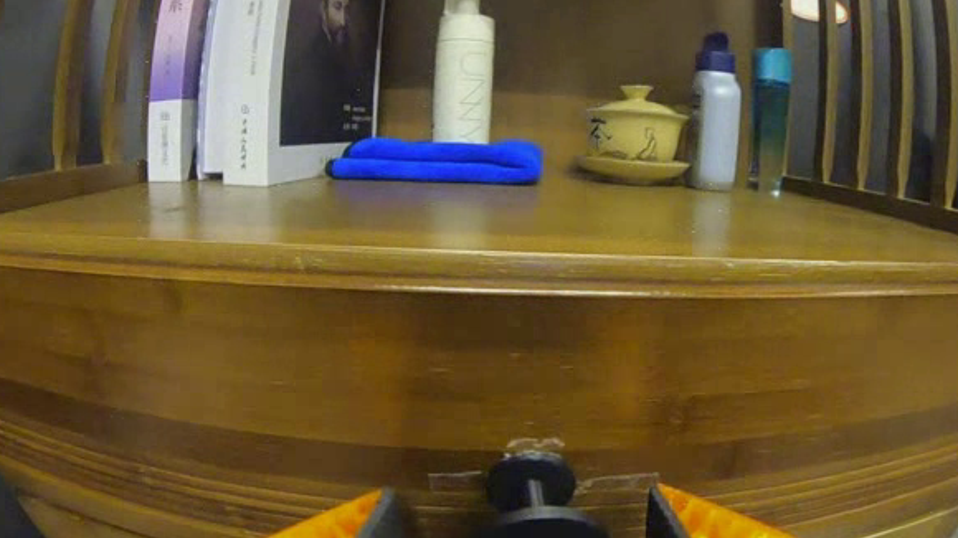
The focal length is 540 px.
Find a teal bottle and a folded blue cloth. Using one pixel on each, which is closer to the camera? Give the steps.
Teal bottle: at (768, 108), depth ≈ 39.2 cm
Folded blue cloth: at (436, 162), depth ≈ 32.1 cm
Comparison: 32.1 < 39.2
Closer to the camera: folded blue cloth
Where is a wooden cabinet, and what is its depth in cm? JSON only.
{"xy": [509, 347], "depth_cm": 13.8}
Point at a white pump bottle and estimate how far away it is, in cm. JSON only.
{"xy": [466, 58], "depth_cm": 35.2}
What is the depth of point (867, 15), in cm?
31.2
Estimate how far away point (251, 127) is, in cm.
27.1
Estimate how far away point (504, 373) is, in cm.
13.9
